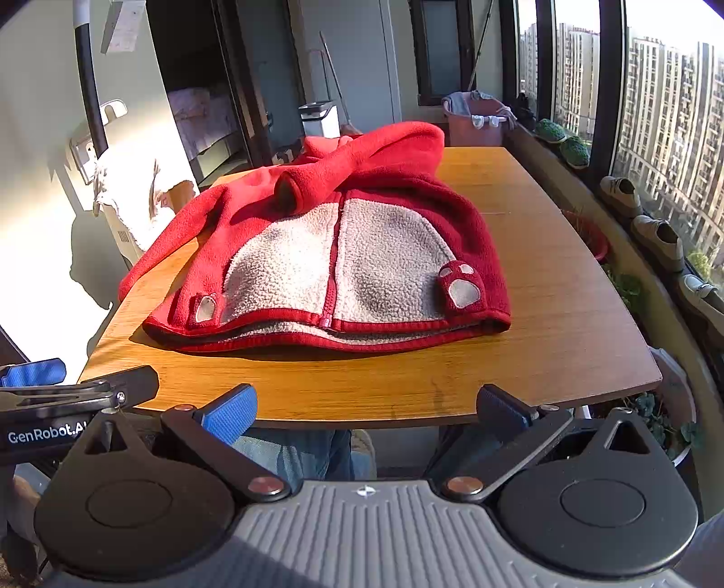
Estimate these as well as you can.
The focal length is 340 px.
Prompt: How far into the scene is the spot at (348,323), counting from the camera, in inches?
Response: 10.8 inches.

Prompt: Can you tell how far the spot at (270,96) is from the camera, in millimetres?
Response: The depth is 2106 millimetres.

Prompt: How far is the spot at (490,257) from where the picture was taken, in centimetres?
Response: Roughly 30.4 centimetres.

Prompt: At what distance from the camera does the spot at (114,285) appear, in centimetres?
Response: 64.0 centimetres.

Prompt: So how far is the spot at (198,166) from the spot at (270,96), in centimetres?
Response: About 75.9 centimetres, straight-line.

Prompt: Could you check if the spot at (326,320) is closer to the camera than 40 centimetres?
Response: yes

